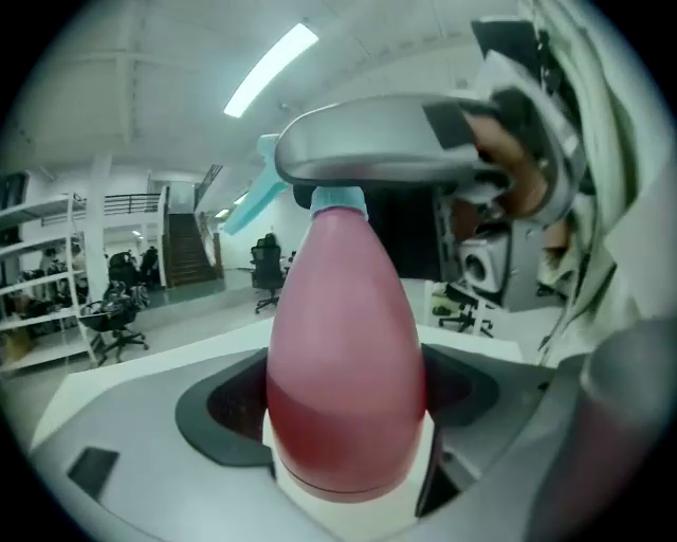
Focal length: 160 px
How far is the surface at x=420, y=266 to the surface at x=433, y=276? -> 1.0 cm
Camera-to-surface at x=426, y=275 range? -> 9.1 cm
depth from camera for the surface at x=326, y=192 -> 8.0 cm
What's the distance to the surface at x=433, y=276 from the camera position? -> 8.7 cm
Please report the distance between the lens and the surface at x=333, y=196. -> 7.9 cm
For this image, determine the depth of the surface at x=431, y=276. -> 8.8 cm
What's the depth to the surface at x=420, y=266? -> 9.3 cm
